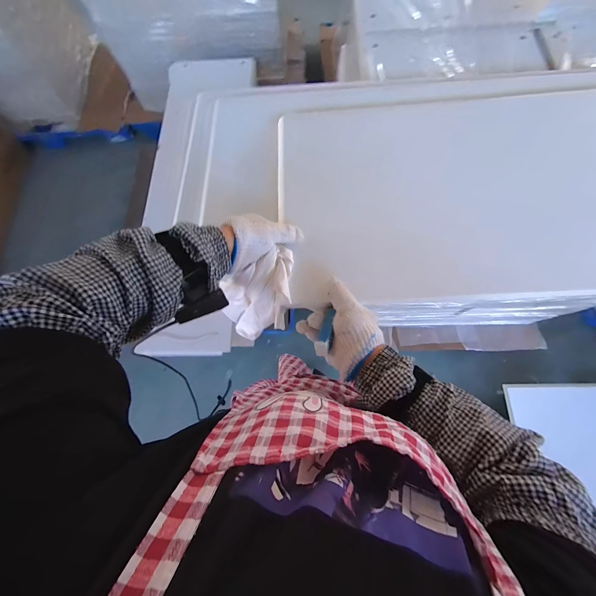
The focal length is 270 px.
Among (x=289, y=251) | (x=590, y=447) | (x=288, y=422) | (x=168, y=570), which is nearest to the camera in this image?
(x=168, y=570)

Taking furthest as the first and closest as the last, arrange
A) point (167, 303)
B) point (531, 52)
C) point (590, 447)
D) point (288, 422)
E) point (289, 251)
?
1. point (590, 447)
2. point (531, 52)
3. point (289, 251)
4. point (167, 303)
5. point (288, 422)

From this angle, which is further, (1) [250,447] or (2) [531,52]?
(2) [531,52]

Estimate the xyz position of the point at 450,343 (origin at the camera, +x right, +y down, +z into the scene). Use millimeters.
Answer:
(719, 217, 1258)

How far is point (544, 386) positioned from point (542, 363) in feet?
0.38

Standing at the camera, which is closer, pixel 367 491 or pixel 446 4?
pixel 367 491

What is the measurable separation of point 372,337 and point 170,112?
1.35 meters

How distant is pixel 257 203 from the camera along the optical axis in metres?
0.56

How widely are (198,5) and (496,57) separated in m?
1.50

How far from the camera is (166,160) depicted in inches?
46.42

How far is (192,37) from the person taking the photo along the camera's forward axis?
1.48 meters

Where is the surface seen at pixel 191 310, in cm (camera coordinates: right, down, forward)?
(-13.7, 1.6, 34.2)

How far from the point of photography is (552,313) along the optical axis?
1134mm

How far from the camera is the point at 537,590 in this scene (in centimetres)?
15.2

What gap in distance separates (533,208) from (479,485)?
5.585ft

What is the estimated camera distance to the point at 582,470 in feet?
3.79

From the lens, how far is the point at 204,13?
1.38 metres

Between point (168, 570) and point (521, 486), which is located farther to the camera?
point (521, 486)

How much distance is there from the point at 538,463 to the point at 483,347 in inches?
47.31

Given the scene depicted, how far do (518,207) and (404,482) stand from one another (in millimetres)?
1826

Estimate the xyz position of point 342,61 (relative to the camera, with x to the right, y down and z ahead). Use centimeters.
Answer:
(17.1, -90.7, 101.8)

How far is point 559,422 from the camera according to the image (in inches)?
49.09

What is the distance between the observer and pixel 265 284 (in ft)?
1.27
